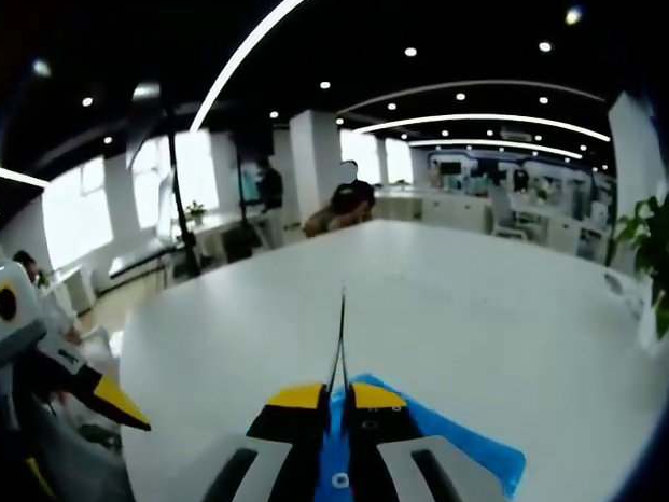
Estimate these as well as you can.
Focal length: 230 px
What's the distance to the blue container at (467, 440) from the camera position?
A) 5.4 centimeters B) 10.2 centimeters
B
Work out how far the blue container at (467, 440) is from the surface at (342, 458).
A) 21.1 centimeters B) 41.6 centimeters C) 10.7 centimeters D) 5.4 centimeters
C
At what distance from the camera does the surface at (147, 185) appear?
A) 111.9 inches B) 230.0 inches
A
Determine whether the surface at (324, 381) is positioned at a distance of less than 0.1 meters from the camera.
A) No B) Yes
A
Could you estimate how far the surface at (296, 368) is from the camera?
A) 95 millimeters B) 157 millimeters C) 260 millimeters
C
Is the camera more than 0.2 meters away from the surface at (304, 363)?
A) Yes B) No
A
